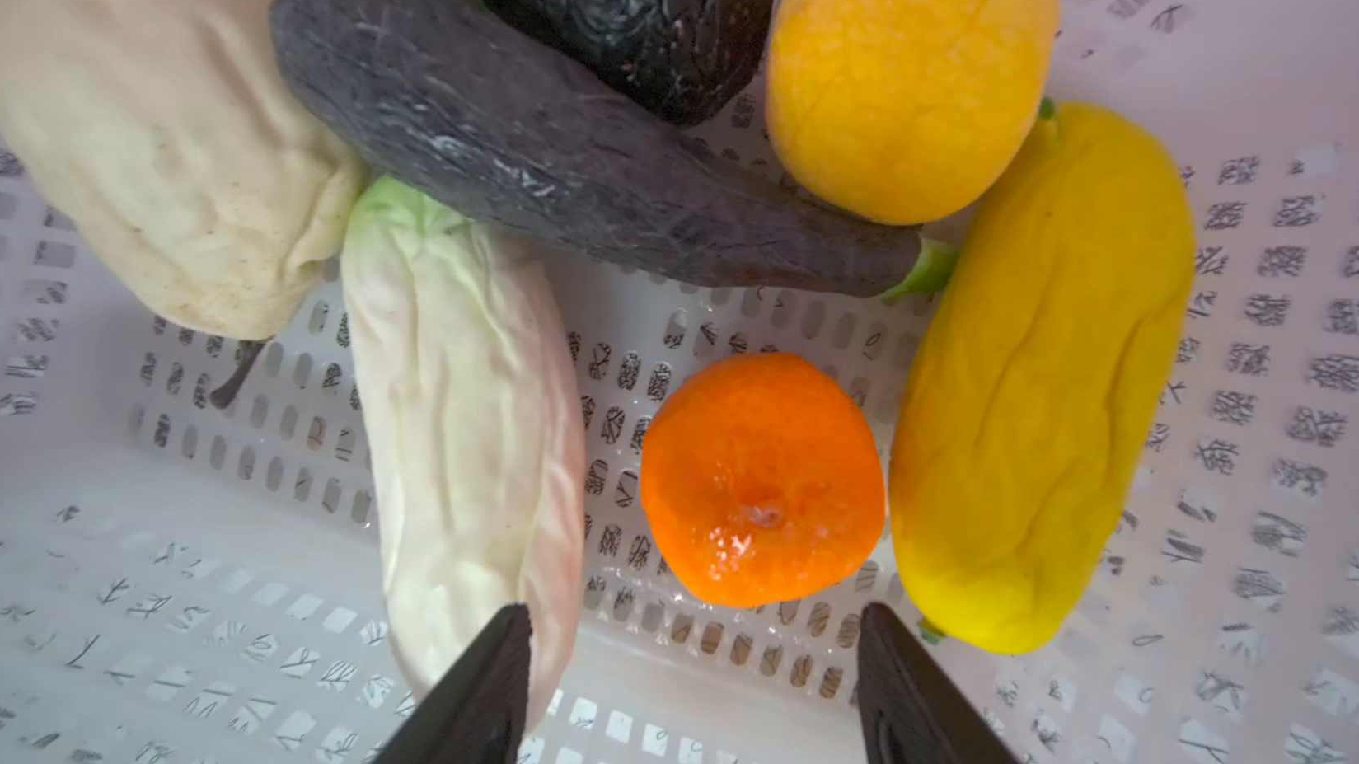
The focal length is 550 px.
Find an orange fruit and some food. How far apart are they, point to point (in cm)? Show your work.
Orange fruit: at (761, 455), depth: about 12.2 cm
Food: at (920, 2), depth: about 10.2 cm
Offset in the image plane: about 8.7 cm
Depth offset = 12.2 - 10.2 = 2.0 cm
Straight-line distance = sqrt(offset in the image plane^2 + depth offset^2) = sqrt(8.7^2 + 2.0^2) = 8.9 cm
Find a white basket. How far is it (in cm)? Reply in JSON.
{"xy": [156, 675], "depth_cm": 13.0}
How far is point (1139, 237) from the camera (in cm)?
11.9
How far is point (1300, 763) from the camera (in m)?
0.098
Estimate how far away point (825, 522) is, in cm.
12.2
